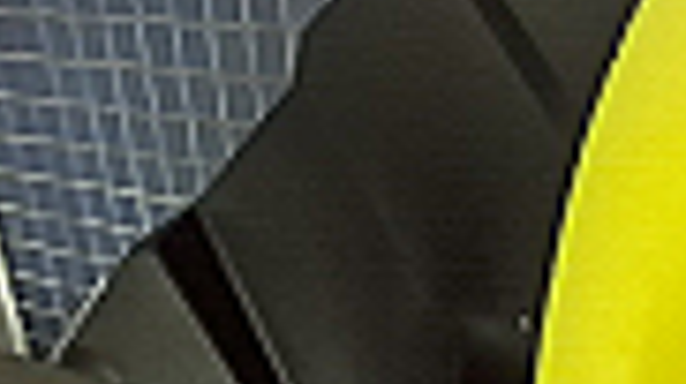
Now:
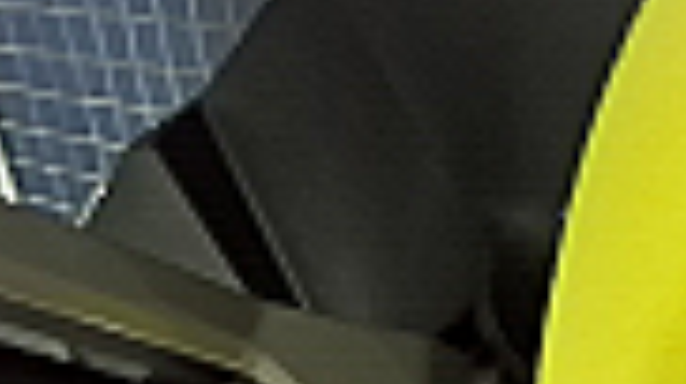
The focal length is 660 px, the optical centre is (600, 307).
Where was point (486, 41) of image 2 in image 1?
[458, 174]
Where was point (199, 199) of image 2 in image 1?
[196, 300]
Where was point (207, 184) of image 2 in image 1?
[203, 286]
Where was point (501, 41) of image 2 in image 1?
[472, 175]
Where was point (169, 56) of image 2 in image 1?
[162, 147]
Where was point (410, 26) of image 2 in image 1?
[392, 158]
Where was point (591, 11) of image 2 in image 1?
[549, 156]
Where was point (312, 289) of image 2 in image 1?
[302, 383]
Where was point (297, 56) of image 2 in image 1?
[289, 173]
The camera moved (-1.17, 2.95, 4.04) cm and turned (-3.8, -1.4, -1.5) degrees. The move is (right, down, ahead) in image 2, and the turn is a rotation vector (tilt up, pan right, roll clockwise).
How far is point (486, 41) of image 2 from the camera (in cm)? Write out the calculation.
Same point in image 1: (458, 174)
Lens distortion: small
Without the rotation = (458, 174) rotated by (3.8, 1.4, 1.5) degrees = (477, 125)
Shift in y = 125 - 41 = 84 px
Pixels from centre = 125 - 307 = -182 px
Depth = (focal length * move down - pixels from centre * move ahead) / shift = (660 * 2.95 - (-182) * 4.04) / 84 = (1947 - (-735.28)) / 84 = 2682.28 / 84 = 31.9 cm
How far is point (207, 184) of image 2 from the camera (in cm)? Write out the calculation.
Same point in image 1: (203, 286)
Lens distortion: small
Without the rotation = (203, 286) rotated by (3.8, 1.4, 1.5) degrees = (224, 233)
Shift in y = 233 - 184 = 49 px
Pixels from centre = 233 - 307 = -74 px
Depth = (focal length * move down - pixels from centre * move ahead) / shift = (660 * 2.95 - (-74) * 4.04) / 49 = (1947 - (-298.96)) / 49 = 2245.96 / 49 = 45.8 cm
